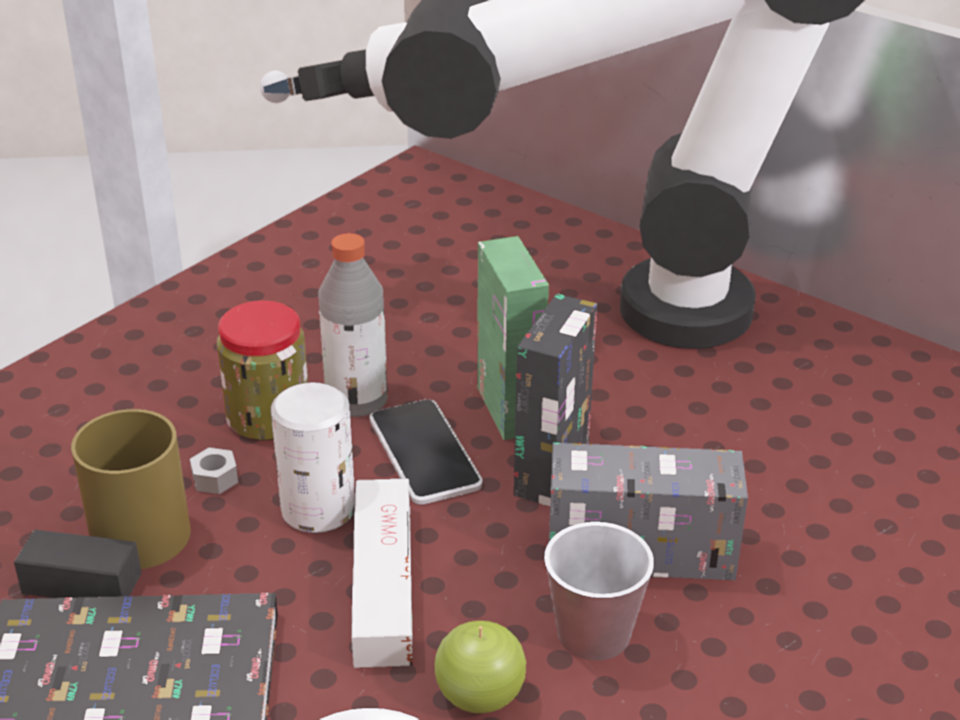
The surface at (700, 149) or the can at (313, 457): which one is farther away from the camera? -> surface at (700, 149)
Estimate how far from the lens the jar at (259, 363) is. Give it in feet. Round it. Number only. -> 4
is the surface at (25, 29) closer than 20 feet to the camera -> Yes.
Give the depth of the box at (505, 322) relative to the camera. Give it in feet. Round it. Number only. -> 4
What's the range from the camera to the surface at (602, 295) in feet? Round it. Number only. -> 5
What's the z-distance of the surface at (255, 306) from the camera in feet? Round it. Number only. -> 4
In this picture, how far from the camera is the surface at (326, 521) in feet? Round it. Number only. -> 4
